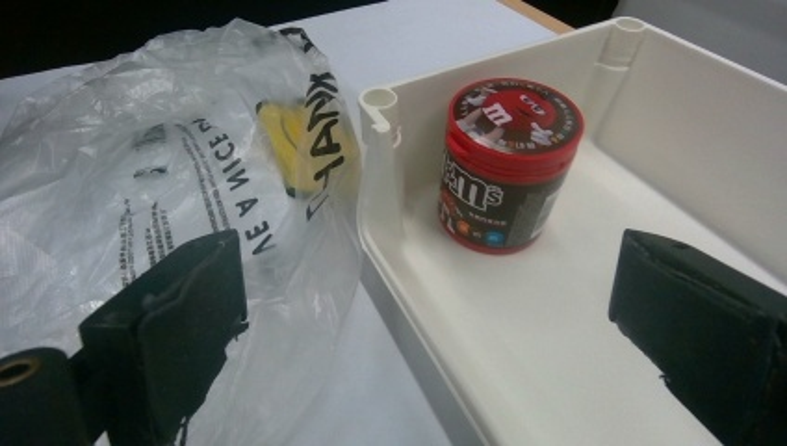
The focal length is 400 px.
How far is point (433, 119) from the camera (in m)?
0.23
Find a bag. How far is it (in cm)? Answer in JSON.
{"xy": [186, 144], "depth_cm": 27.9}
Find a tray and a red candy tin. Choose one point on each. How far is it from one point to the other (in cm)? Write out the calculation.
Tray: at (548, 380), depth ≈ 18.4 cm
Red candy tin: at (515, 121), depth ≈ 18.5 cm
Difference in the image plane ≈ 12.0 cm
Depth difference = 18.5 - 18.4 = 0.1 cm
Distance = √(difference in the image plane² + depth difference²) = √(12.0² + 0.1²) = 12.0 cm
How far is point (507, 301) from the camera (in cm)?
21.0
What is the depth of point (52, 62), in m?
0.39
